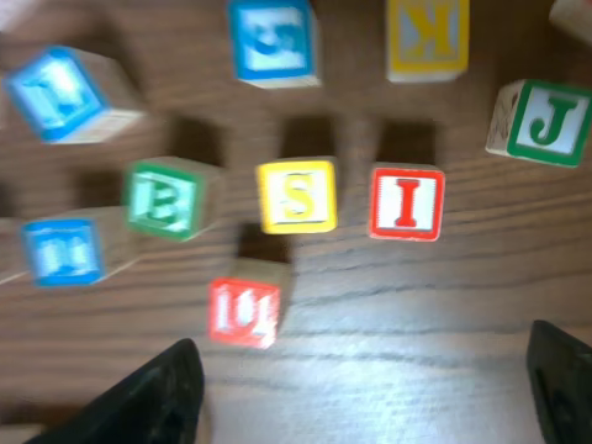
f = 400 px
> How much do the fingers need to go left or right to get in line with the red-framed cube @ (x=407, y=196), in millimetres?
22 millimeters right.
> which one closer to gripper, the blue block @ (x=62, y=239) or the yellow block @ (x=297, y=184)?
The yellow block.
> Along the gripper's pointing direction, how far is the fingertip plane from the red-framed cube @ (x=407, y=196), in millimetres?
84 millimeters.
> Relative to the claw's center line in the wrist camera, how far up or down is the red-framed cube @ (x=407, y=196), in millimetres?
11 millimeters up.
